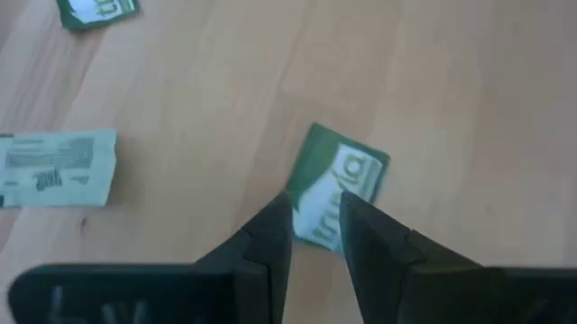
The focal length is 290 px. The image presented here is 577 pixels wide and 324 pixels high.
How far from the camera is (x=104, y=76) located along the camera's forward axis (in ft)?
0.478

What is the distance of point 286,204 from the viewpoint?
0.095 meters

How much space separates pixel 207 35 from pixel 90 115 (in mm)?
70

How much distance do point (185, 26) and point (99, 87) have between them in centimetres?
5.3

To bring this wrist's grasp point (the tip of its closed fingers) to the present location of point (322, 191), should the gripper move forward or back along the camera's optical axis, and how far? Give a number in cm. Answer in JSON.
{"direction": "forward", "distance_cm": 2.2}

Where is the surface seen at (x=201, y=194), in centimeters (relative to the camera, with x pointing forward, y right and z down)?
(13.4, -3.9, 1.5)

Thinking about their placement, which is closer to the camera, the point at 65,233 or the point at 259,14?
the point at 65,233

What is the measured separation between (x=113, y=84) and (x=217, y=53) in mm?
54

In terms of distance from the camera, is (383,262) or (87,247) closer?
(383,262)

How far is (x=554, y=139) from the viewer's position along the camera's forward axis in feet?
0.449

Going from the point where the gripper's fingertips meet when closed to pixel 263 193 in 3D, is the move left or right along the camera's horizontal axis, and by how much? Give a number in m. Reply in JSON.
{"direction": "left", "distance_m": 0.021}

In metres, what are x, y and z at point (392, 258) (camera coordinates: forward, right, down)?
(0.065, 0.024, 0.022)

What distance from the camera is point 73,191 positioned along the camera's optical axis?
0.434ft

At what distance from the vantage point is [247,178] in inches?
5.31

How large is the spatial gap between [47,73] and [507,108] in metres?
0.229

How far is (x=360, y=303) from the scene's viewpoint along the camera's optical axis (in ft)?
0.282

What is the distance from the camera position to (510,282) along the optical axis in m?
0.035

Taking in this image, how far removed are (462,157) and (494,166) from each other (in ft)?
0.049

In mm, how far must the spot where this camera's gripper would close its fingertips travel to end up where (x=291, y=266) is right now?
34

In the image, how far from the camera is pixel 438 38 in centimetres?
14.8

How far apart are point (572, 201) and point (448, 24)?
10.2 centimetres

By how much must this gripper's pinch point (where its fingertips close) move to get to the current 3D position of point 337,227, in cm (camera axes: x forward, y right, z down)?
(1.8, 1.2, 1.0)

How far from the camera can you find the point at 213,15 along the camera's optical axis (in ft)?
0.497

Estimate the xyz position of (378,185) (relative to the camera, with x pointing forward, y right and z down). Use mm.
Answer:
(131, 41, 11)
